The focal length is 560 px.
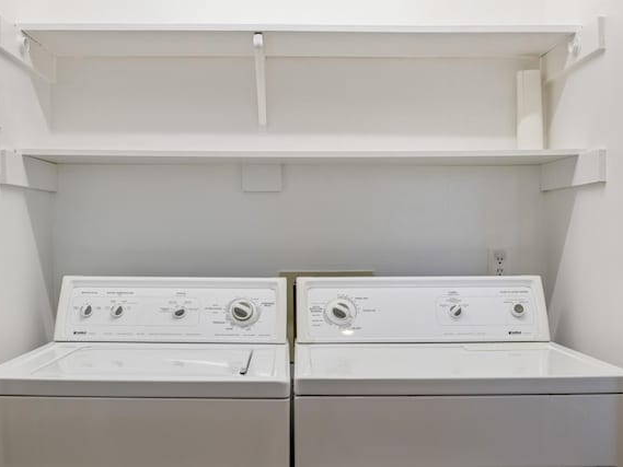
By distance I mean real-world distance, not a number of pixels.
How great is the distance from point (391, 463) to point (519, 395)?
0.29 meters

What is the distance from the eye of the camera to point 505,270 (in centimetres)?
180

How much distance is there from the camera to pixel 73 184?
1757 mm

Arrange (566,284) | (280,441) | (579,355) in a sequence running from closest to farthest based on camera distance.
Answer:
(280,441), (579,355), (566,284)

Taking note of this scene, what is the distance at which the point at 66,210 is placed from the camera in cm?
176

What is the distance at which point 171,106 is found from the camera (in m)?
1.77

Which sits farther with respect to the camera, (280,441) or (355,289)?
(355,289)

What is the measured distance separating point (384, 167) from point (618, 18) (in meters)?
0.74

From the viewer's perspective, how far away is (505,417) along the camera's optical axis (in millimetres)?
1133

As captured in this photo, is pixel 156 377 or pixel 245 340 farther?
pixel 245 340

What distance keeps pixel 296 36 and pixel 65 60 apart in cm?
76

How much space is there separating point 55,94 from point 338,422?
4.44 feet

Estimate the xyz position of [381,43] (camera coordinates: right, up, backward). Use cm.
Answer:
(20, 55, -162)

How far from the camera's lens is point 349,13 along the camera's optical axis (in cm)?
178

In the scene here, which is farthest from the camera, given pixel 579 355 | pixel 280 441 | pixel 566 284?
pixel 566 284

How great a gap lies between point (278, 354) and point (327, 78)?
0.90m

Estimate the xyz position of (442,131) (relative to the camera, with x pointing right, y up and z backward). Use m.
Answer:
(0.42, 0.33, -1.80)

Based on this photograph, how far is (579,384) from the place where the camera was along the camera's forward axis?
115 centimetres

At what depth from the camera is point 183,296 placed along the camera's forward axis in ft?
5.10

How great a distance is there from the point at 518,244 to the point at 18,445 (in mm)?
1488

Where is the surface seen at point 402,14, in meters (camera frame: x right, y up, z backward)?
(0.29, 0.70, -1.79)

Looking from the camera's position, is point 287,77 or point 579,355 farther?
point 287,77

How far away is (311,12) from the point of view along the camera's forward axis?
5.82 feet
